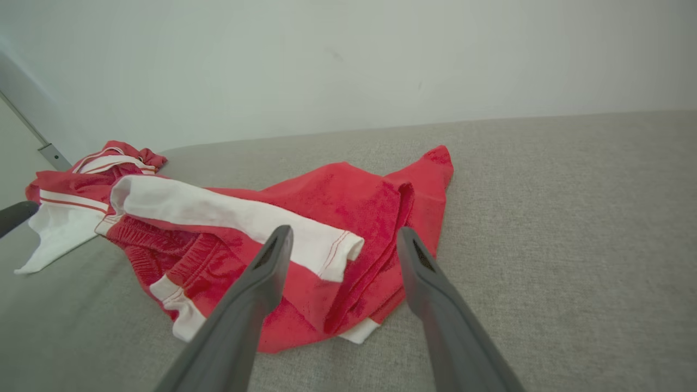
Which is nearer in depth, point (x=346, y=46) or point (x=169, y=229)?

point (x=169, y=229)

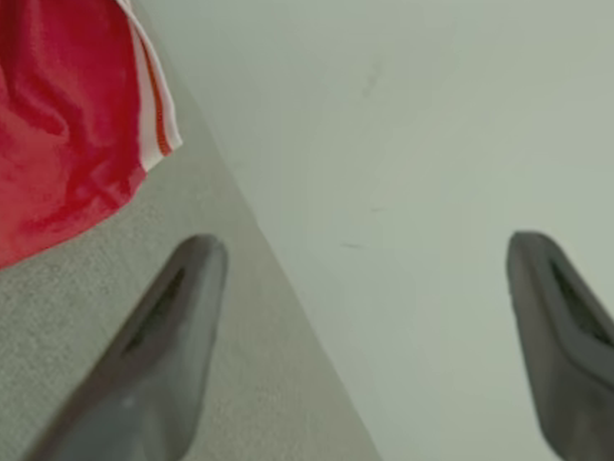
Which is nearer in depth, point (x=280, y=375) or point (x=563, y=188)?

point (x=280, y=375)

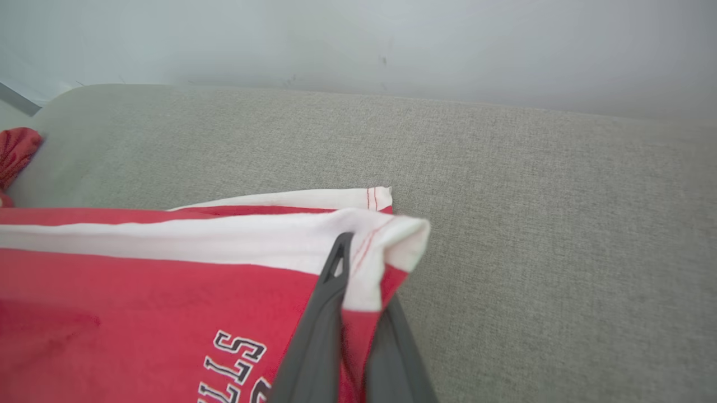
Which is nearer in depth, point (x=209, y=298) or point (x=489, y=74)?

point (x=209, y=298)

